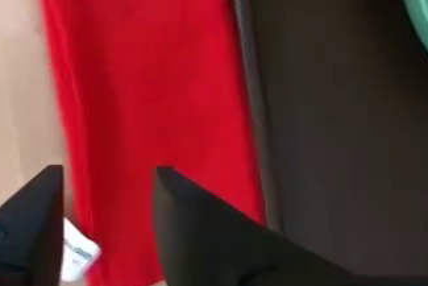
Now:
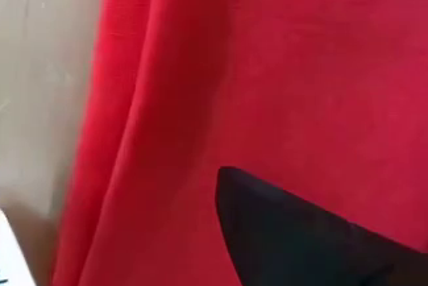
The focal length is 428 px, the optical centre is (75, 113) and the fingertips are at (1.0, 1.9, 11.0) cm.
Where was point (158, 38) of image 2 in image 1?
[83, 102]
